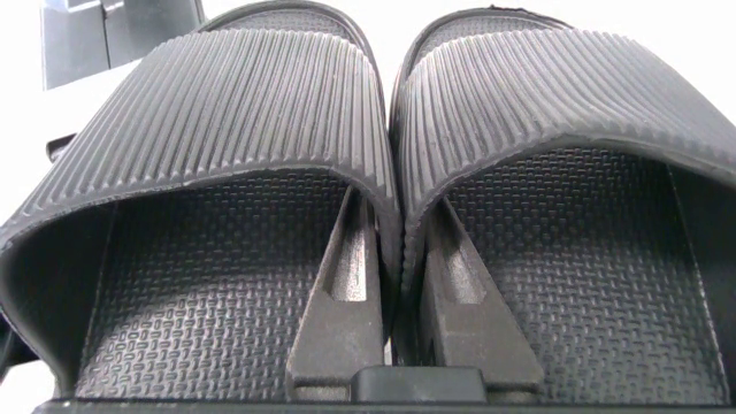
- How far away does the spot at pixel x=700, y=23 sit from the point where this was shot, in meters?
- Approximately 0.31 meters.
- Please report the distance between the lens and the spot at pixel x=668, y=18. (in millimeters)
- The depth is 325 millimeters.
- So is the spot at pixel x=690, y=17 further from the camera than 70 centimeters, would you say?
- No.
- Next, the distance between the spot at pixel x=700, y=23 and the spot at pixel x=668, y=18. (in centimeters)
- Around 2 centimeters.
